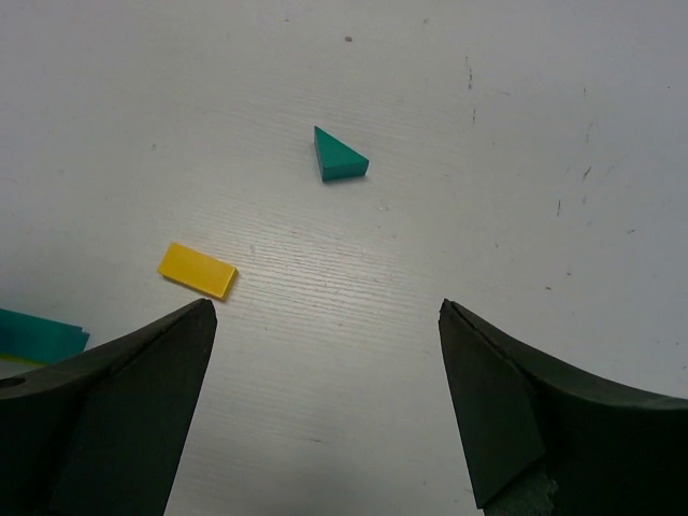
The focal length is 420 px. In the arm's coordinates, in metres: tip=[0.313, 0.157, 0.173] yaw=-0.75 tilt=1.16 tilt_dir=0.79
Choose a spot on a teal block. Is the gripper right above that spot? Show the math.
Teal block: at (32, 339)
Spot straight below the gripper: (319, 346)
Offset right in the picture ≈ -0.176 m
Offset up in the picture ≈ -0.002 m
Picture right, in the arm's axes = (cos(yaw), sin(yaw)) = (cos(-0.75), sin(-0.75)) = (0.732, -0.682)
Picture up, in the arm's axes = (-sin(yaw), cos(yaw)) = (0.682, 0.732)
Move = offset right × picture right + offset up × picture up = -0.176 × (0.732, -0.682) + (-0.002) × (0.682, 0.732) = (-0.130, 0.119) m
New position = tip + move = (0.313, 0.157) + (-0.130, 0.119) = (0.183, 0.276) m
Distance to move = √((-0.130)² + 0.119²) = 0.176 m
Lined up (within 0.02 m)? 0.176 ≥ 0.02, so no
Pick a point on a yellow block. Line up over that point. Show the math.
Yellow block: at (185, 266)
Spot straight below the gripper: (319, 346)
Offset right in the picture ≈ -0.096 m
Offset up in the picture ≈ 0.053 m
Picture right, in the arm's axes = (cos(yaw), sin(yaw)) = (cos(-0.75), sin(-0.75)) = (0.732, -0.682)
Picture up, in the arm's axes = (-sin(yaw), cos(yaw)) = (0.682, 0.732)
Move = offset right × picture right + offset up × picture up = -0.096 × (0.732, -0.682) + 0.053 × (0.682, 0.732) = (-0.034, 0.104) m
New position = tip + move = (0.313, 0.157) + (-0.034, 0.104) = (0.279, 0.261) m
Distance to move = √((-0.034)² + 0.104²) = 0.109 m
Lined up before moving (within 0.02 m)? 0.109 ≥ 0.02, so no
